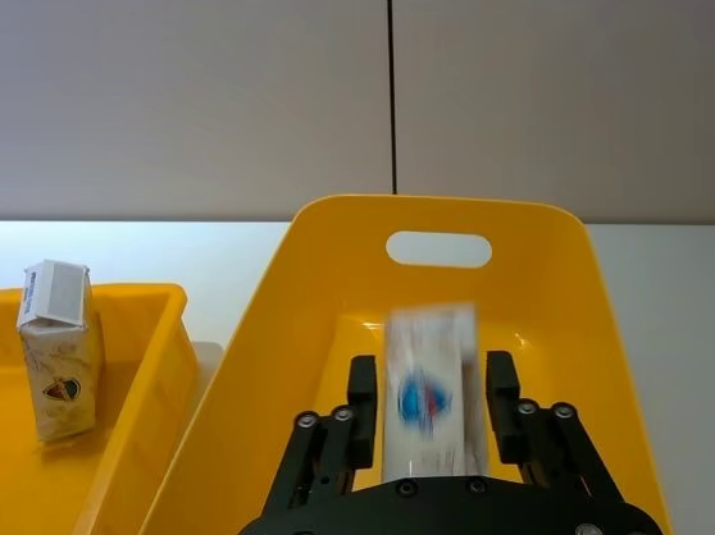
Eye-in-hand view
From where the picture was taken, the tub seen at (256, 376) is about 28.5 cm away.
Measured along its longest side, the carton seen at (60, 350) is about 11.9 cm.
